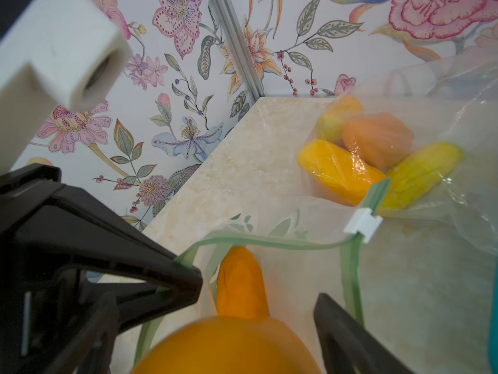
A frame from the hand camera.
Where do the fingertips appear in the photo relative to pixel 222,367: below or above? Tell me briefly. The fingertips appear above pixel 222,367 in the photo.
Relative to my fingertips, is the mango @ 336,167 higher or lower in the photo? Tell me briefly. In the photo, the mango @ 336,167 appears higher than the fingertips.
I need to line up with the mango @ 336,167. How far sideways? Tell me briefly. 5.6 inches to the right.
